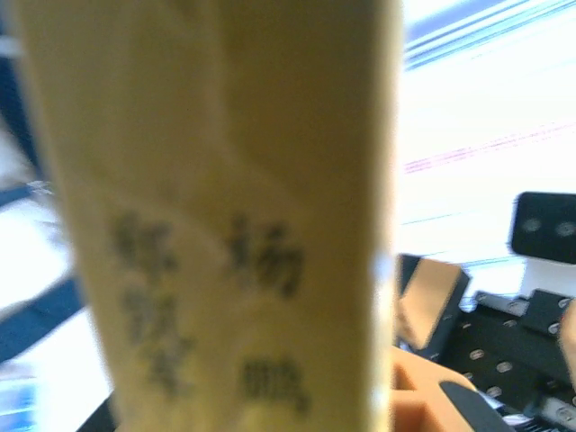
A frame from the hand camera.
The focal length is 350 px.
[INFO] the blurred book cover at <217, 224> camera distance (cm): 4.8
[INFO] the spot at <297, 258>/the spot at <410, 201> farther from lens: spot at <410, 201>
[INFO] farther from viewpoint the spot at <67, 321> vs the spot at <451, 40>: spot at <451, 40>
[INFO] the spot at <490, 103> depth (from camera) (cm): 70.4
[INFO] the spot at <481, 348> camera depth (cm): 20.7
[INFO] the spot at <527, 327> range from camera (cm): 19.6
